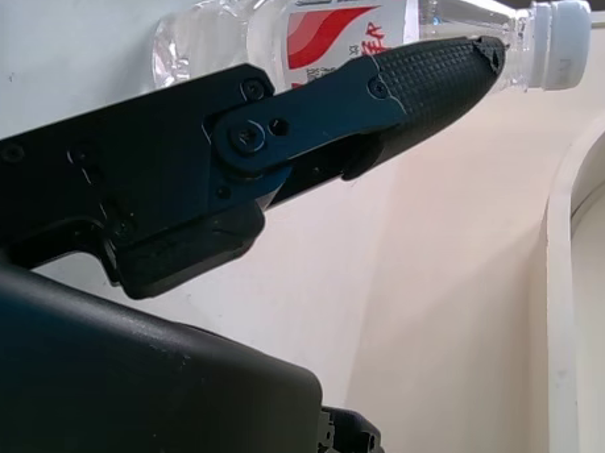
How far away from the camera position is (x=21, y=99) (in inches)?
7.56

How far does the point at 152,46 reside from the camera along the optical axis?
0.848ft

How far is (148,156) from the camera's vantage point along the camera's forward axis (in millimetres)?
79

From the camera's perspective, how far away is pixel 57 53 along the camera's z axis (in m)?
0.206

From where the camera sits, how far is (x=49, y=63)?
0.665 feet

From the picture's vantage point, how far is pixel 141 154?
7.8cm
